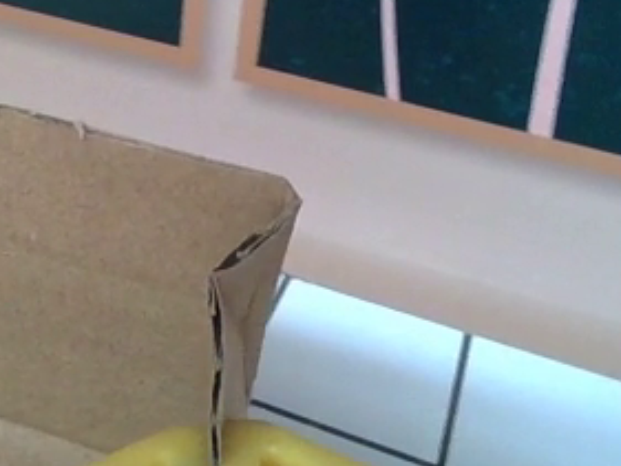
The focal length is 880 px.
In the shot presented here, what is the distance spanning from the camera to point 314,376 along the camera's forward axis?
0.43m

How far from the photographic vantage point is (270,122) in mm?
465

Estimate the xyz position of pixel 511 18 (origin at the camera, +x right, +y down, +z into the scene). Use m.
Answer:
(0.091, -0.099, 0.407)

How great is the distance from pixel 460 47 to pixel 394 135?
0.06 m

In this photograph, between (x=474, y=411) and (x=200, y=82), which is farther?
(x=200, y=82)

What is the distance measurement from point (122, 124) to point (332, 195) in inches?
4.98

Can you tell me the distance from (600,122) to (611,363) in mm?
133

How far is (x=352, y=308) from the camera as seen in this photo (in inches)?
18.94

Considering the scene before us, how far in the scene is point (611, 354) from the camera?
18.88 inches

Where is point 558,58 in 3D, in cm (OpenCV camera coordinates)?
(11.2, -8.0, 41.1)

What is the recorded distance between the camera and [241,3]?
435 millimetres

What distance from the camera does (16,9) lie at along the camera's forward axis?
0.47 metres

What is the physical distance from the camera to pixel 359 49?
1.419 ft

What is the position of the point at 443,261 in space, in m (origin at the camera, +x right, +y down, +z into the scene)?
(0.069, 0.014, 0.481)

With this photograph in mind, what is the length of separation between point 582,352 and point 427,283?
8.5 centimetres

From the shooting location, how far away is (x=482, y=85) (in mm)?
426

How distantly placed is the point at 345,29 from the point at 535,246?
146mm

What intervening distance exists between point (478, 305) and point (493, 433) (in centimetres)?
8.2

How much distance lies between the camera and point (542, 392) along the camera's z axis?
0.45m

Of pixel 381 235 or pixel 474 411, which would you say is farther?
pixel 381 235
